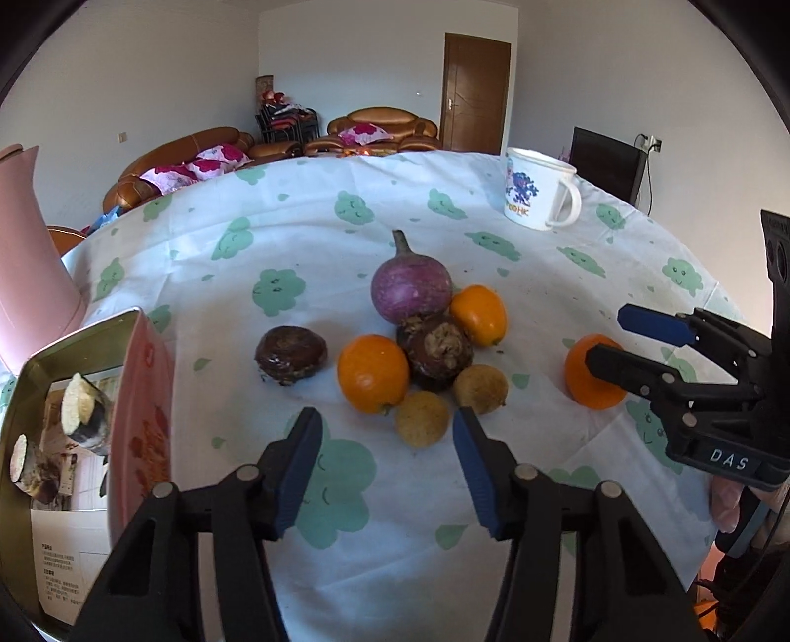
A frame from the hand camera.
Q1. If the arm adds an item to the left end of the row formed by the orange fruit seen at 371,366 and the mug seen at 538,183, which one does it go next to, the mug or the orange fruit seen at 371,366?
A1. the orange fruit

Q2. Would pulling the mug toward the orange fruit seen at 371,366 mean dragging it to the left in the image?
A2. yes

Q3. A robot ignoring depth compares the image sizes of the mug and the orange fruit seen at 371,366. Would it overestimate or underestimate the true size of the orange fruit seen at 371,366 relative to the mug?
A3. overestimate

